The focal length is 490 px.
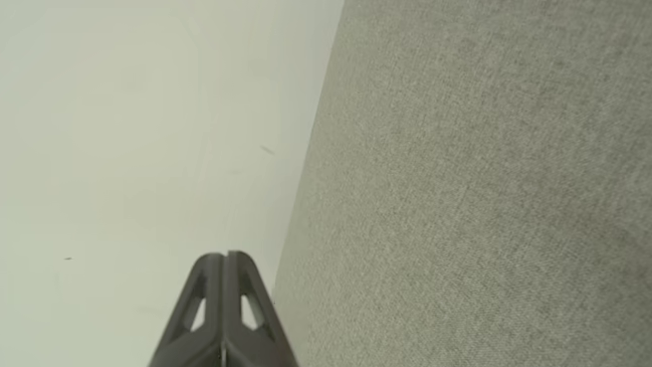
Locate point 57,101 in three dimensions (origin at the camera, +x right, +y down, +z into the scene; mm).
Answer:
(-307, -96, 535)

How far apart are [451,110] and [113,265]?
52.5 centimetres

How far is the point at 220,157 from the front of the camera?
603mm

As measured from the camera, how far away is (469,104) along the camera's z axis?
0.22 meters

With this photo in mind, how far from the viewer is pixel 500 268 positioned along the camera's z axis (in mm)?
188

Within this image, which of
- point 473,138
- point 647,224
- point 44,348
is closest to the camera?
point 647,224

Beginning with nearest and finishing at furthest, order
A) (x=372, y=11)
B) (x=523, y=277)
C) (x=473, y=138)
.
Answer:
(x=523, y=277), (x=473, y=138), (x=372, y=11)

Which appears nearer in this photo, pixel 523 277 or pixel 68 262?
pixel 523 277

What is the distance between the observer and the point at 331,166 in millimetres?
371

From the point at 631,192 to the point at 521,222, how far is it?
0.04 m

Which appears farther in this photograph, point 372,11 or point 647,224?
point 372,11

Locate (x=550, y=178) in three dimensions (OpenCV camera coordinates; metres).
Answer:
(0.073, -0.001, 0.177)

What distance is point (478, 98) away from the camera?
22.0cm

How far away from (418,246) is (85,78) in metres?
0.46

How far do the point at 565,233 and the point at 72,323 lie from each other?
63.2 cm

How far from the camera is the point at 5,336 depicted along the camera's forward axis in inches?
22.08

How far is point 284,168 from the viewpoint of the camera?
62.9cm

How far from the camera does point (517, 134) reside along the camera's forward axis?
0.641ft

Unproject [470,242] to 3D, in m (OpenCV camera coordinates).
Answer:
(0.056, 0.024, 0.206)

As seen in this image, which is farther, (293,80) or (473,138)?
(293,80)

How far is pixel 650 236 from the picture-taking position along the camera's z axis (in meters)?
0.14

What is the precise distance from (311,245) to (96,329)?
41.7 centimetres

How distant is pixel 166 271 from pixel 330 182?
369mm
